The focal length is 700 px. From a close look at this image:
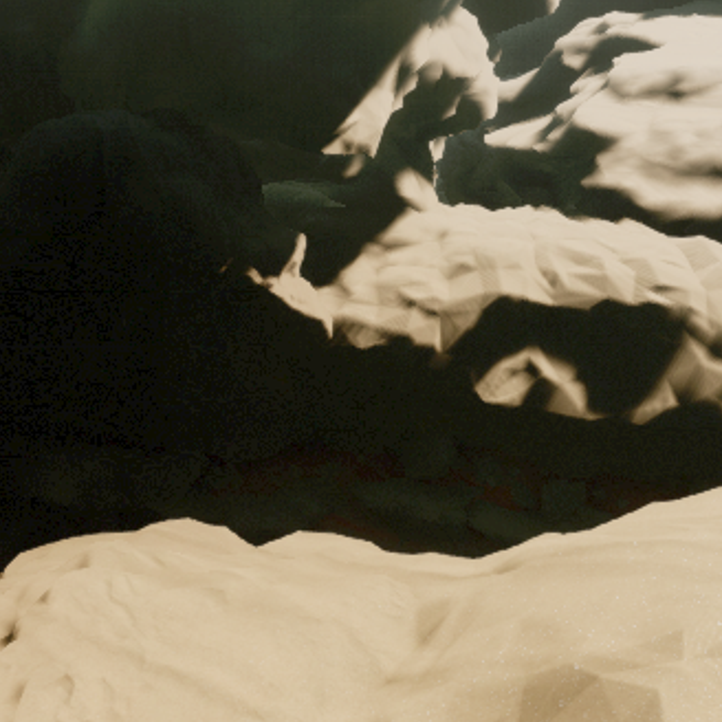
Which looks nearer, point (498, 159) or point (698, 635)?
point (698, 635)

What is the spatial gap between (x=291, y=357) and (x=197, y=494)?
183 inches

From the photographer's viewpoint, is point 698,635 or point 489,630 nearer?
point 698,635

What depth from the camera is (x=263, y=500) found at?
20.6 meters

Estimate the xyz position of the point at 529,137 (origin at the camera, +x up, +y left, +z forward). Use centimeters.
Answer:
(983, -720, 3065)

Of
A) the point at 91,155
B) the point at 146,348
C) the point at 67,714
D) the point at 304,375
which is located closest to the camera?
the point at 67,714

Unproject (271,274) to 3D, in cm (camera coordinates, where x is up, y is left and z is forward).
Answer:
(240, 245, 1873)

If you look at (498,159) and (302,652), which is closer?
(302,652)

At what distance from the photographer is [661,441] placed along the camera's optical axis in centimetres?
2036

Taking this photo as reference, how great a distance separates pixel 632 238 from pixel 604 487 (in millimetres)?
7319

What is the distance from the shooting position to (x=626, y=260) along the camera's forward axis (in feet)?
71.0

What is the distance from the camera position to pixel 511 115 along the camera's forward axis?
3765cm

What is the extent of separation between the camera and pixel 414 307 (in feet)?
67.3

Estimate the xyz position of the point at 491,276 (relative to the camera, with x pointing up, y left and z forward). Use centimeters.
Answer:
(259, -366, 2095)

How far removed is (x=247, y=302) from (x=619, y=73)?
63.7 ft

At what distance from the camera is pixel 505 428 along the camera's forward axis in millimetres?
21319

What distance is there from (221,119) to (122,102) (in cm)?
326

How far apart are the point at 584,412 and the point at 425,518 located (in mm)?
4931

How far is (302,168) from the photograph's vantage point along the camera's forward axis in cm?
2109

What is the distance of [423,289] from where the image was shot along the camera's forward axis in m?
20.8

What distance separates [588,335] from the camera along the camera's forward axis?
68.0ft

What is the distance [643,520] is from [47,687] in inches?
239

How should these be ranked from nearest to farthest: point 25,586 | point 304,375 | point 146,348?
point 25,586 → point 146,348 → point 304,375
